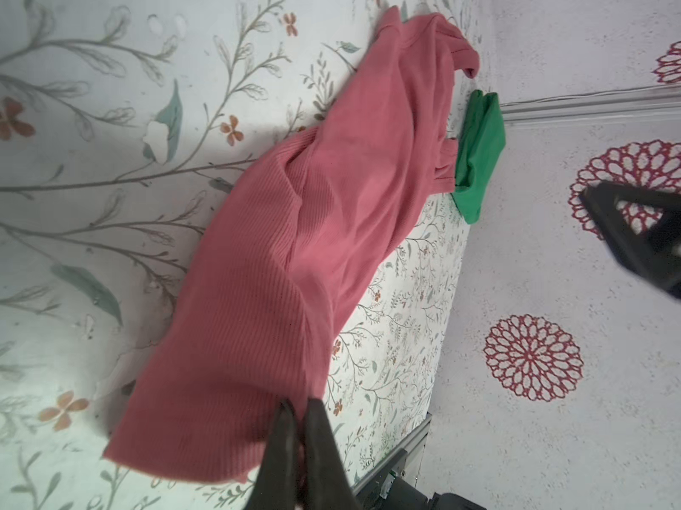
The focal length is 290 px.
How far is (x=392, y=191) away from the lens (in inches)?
10.32

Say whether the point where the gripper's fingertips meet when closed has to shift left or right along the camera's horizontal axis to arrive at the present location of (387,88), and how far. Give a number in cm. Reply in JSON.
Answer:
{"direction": "right", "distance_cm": 5.1}

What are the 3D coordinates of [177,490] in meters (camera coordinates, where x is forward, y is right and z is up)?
(0.155, -0.095, -0.128)

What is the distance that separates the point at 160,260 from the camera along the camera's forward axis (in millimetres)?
124

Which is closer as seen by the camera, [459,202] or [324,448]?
[324,448]

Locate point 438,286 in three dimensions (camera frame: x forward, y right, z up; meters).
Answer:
(0.578, 0.182, -0.056)

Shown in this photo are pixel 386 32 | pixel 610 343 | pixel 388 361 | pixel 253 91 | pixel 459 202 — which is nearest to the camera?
pixel 253 91

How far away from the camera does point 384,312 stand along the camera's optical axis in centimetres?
37.3

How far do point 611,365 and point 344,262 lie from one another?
0.70 m

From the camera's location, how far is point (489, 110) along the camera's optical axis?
19.59 inches

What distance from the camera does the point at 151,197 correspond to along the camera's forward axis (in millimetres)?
116

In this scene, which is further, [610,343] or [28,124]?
[610,343]

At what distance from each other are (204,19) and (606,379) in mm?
840

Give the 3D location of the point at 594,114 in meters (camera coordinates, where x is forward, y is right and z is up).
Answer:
(0.711, 0.551, 0.290)

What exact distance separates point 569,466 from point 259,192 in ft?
2.69

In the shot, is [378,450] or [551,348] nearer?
[378,450]

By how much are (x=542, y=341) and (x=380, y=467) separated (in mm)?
457

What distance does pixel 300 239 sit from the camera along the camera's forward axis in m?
0.16

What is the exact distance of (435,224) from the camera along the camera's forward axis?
49.6cm

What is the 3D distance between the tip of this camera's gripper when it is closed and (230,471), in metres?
0.03

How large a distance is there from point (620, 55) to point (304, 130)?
2.391 ft

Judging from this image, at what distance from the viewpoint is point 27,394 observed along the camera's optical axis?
91 mm

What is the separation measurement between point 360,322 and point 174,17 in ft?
0.92

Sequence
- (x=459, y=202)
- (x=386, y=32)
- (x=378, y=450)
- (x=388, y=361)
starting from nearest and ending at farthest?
(x=386, y=32) < (x=388, y=361) < (x=378, y=450) < (x=459, y=202)

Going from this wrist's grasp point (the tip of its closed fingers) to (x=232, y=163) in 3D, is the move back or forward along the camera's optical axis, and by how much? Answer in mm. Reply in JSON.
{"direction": "forward", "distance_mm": 55}

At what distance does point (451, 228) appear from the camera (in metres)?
0.58

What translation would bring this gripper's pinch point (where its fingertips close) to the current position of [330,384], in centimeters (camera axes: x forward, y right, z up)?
(19.3, 0.1, -7.1)
